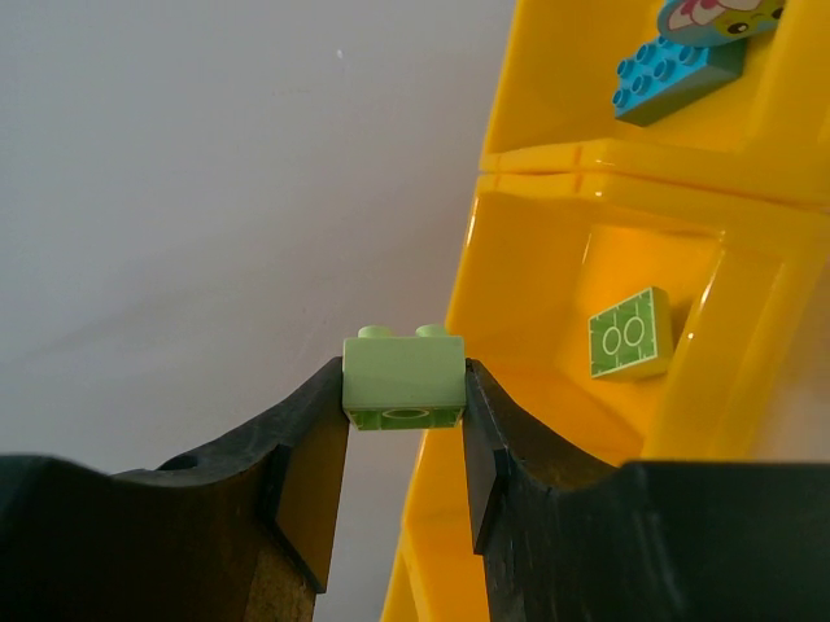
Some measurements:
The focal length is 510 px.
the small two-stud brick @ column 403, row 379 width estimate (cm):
3.1
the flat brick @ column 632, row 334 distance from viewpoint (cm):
22.3
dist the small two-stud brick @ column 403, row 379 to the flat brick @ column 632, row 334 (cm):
13.5
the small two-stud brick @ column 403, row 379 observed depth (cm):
12.9
